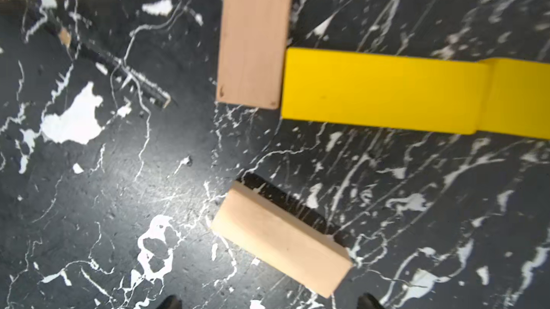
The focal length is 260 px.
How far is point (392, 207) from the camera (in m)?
0.143
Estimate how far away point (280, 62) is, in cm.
11.6
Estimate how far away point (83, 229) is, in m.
0.156
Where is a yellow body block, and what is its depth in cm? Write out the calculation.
Position in the image: (340, 87)
Edges: (284, 82), (482, 99)
Apparent span = sqrt((482 - 284)^2 + (99 - 82)^2) = 199 px
Real span ≈ 8.8 cm
Distance from the camera = focal length * real span / apparent span = 260 * 8.8 / 199 = 11.5 cm
